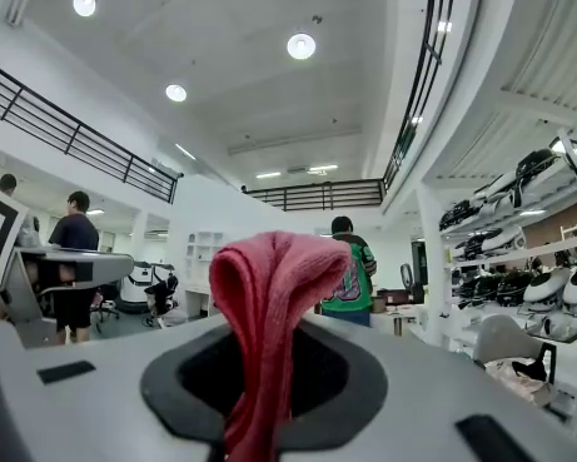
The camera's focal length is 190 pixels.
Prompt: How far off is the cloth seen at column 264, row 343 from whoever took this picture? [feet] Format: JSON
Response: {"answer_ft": 0.3}

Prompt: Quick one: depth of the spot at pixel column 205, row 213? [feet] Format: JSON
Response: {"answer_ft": 13.6}

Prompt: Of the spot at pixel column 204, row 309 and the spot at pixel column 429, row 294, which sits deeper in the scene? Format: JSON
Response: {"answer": "spot at pixel column 204, row 309"}

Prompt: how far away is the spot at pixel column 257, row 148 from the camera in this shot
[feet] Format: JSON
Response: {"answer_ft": 20.7}

